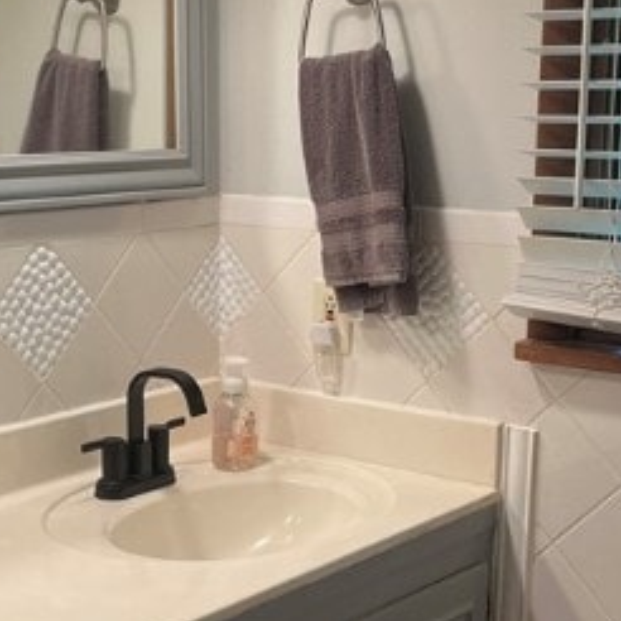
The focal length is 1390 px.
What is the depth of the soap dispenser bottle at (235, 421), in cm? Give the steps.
Opposite edges: (235, 357), (235, 472)
Actual span: about 18.9 cm
Apparent span = 472 - 357 = 115 px
Depth = focal length * actual span / apparent span = 1390 * 18.9 / 115 = 228.4 cm
